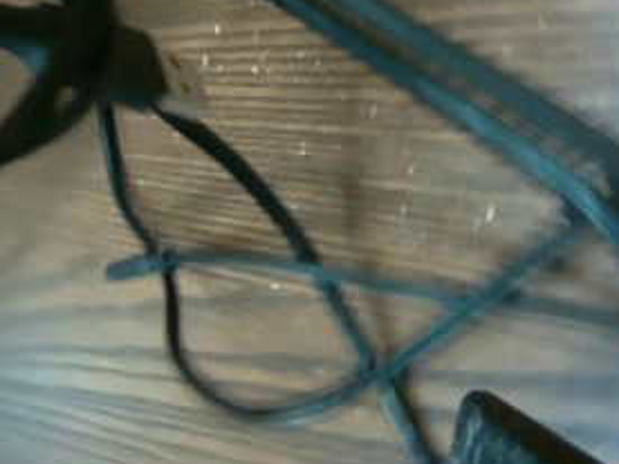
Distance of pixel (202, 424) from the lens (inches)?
Its depth is about 9.7 in.
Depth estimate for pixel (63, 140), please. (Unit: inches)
Maybe 10.7 in.
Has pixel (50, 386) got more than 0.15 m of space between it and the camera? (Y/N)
Y
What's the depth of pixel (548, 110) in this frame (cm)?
17.0 cm, roughly.
